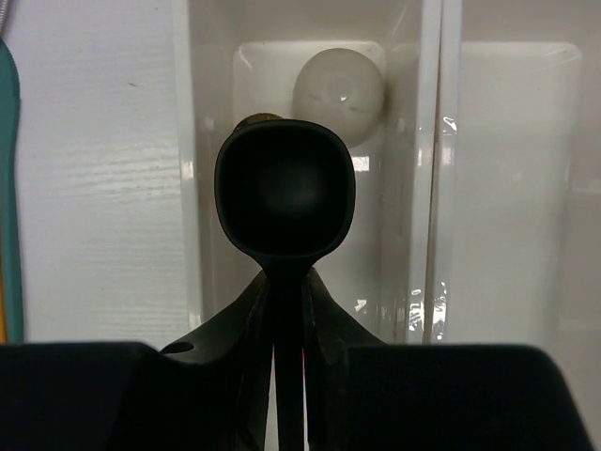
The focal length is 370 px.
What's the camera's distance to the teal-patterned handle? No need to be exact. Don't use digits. twenty-two centimetres
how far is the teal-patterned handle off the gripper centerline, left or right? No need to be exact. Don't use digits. sixteen centimetres to the left
